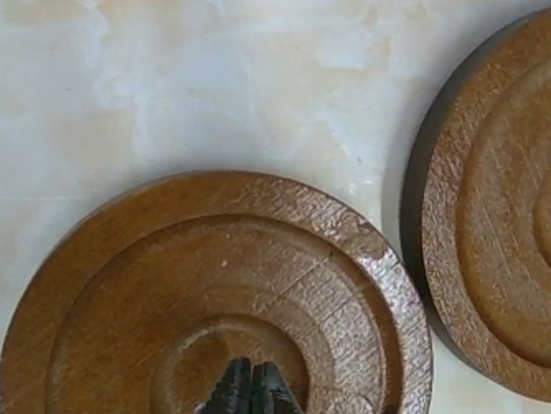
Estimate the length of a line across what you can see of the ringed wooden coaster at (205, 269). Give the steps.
Real span ≈ 10.3 cm
Edge pixels: (10, 326), (426, 328)
Span in pixels = √((426 − 10)² + (328 − 326)²) = 416 px
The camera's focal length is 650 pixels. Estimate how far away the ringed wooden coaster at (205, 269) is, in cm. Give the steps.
Depth = focal length × real span ÷ span in pixels = 650 × 10.3 ÷ 416 = 16.1 cm
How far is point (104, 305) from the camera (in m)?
0.153
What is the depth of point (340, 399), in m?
0.170
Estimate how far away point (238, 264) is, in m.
0.157
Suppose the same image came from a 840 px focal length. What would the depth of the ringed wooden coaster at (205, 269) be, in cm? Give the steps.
Depth = focal length × real span ÷ span in pixels = 840 × 10.3 ÷ 416 = 20.8 cm
